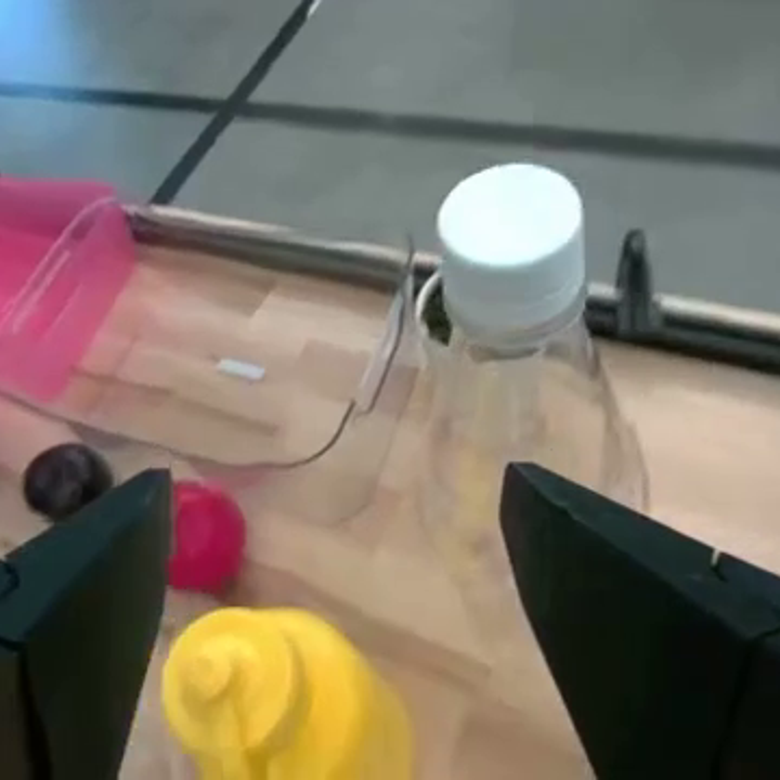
- Does the white cap seen at (508, 239) have to shift right or left so it's in the horizontal middle of the photo? Return JSON.
- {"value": "left"}
- With respect to the white cap seen at (508, 239), what is the relative position of the yellow bottle seen at (269, 683) along the camera's left/right, up/down and forward/back axes? I need it in metres. Use signs: + is right and up and forward. Return JSON.
- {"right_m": -0.051, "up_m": -0.124, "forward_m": 0.078}
